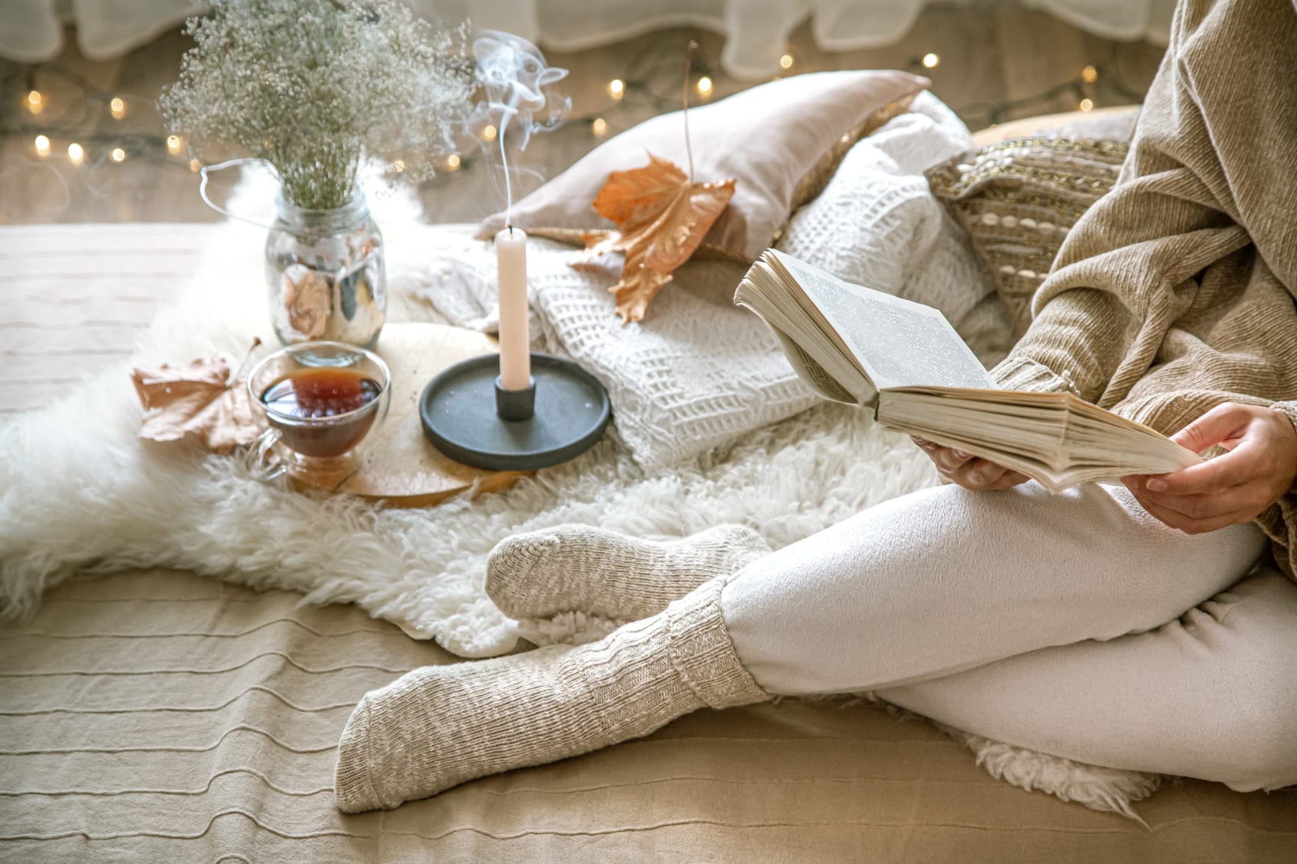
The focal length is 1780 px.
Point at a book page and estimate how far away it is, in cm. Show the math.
Position in the image: (890, 332)
Endpoints: (773, 254), (993, 387)
Span in pixels = √((993 - 773)² + (387 - 254)²) = 257 px
True span ≈ 14.1 cm
Depth = focal length × true span / span in pixels = 1780 × 14.1 / 257 = 97.7 cm
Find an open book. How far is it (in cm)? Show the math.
Position in the image: (941, 381)
Endpoints: (738, 288), (1194, 463)
Span in pixels = √((1194 - 738)² + (463 - 288)²) = 488 px
True span ≈ 25.6 cm
Depth = focal length × true span / span in pixels = 1780 × 25.6 / 488 = 93.4 cm
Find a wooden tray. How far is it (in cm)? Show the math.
Position in the image: (402, 428)
Endpoints: (397, 506), (439, 325)
Span in pixels = √((439 - 397)² + (506 - 325)²) = 186 px
True span ≈ 13.3 cm
Depth = focal length × true span / span in pixels = 1780 × 13.3 / 186 = 127.3 cm
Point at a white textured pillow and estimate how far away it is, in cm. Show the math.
Position in the image: (725, 342)
Endpoints: (456, 322), (959, 228)
Span in pixels = √((959 - 456)² + (322 - 228)²) = 512 px
True span ≈ 37.8 cm
Depth = focal length × true span / span in pixels = 1780 × 37.8 / 512 = 131.4 cm
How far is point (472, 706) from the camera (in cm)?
106.9
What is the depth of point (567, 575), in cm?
111.9
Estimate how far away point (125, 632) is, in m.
1.163
